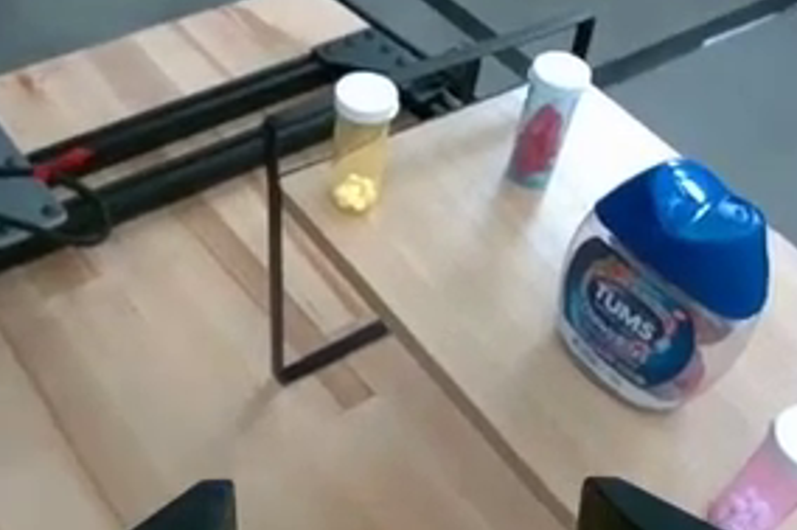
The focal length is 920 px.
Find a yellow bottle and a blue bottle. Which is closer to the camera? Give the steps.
Yellow bottle: at (369, 133), depth ≈ 39.3 cm
Blue bottle: at (666, 287), depth ≈ 32.4 cm
Depths: 32.4 < 39.3
Closer: blue bottle
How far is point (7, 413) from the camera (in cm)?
51.8
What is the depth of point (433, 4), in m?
2.322
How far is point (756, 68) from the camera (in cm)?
225.6
